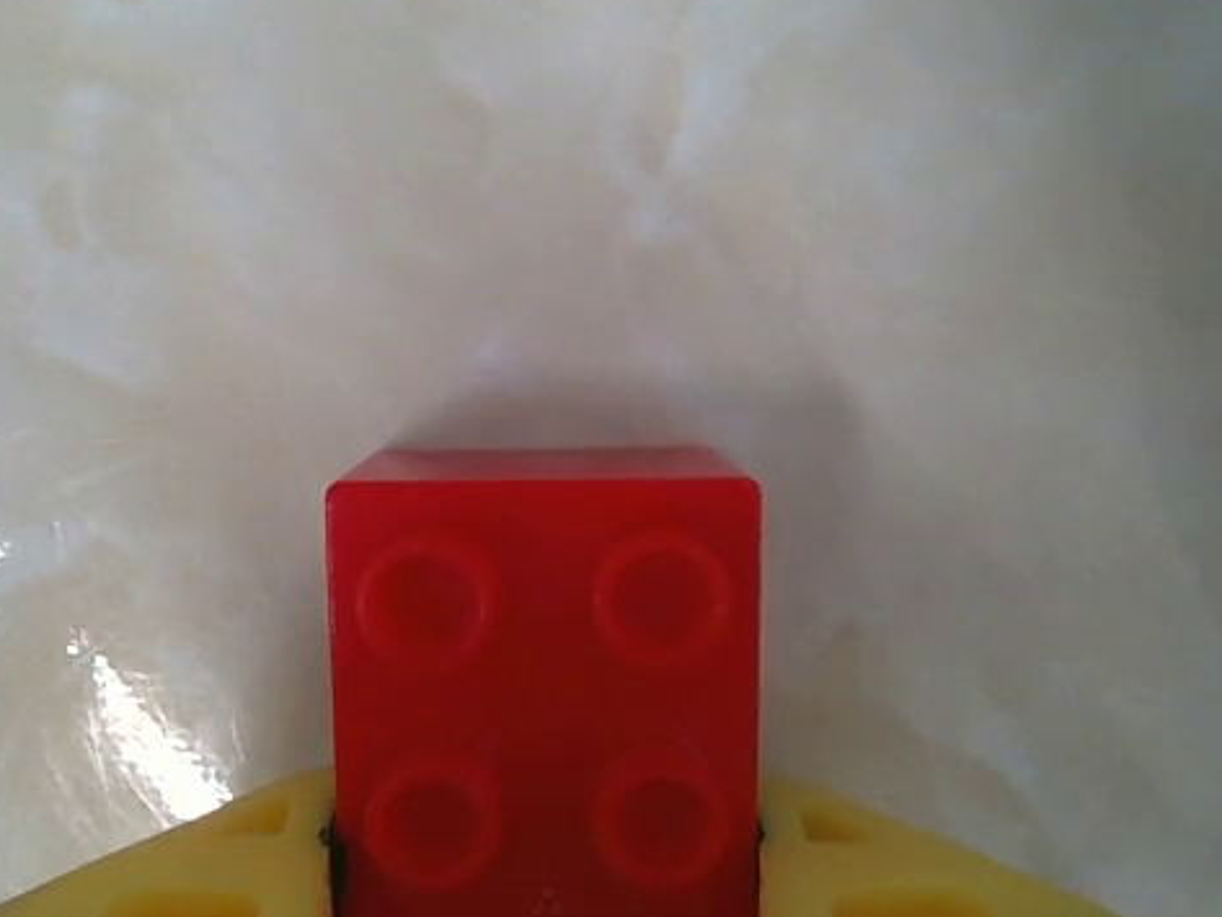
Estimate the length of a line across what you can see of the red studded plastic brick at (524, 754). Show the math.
Physical size: about 3.0 cm
Endpoints: (337, 754), (755, 754)
Size in the image = 755 - 337 = 418 px
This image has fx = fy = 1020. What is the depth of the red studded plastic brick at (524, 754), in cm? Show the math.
Distance = focal length * physical size / size in the image = 1020 * 3.0 / 418 = 7.3 cm
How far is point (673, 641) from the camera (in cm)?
7.1
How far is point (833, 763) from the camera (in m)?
0.095
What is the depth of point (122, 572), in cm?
9.4
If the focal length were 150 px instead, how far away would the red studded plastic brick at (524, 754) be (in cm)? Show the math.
Distance = focal length * physical size / size in the image = 150 * 3.0 / 418 = 1.1 cm
